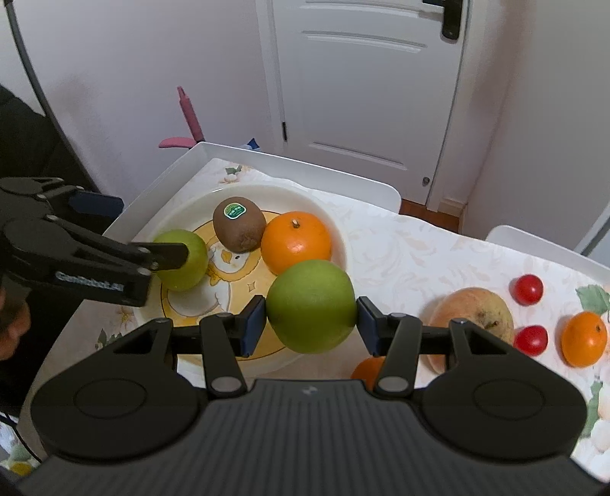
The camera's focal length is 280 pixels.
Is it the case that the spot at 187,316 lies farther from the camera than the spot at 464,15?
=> no
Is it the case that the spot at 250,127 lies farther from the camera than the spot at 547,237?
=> yes
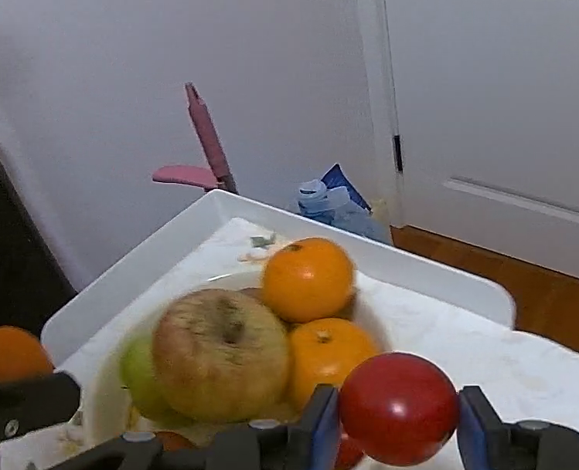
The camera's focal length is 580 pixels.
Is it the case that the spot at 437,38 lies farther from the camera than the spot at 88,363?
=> yes
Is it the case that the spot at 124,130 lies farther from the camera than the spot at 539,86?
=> no
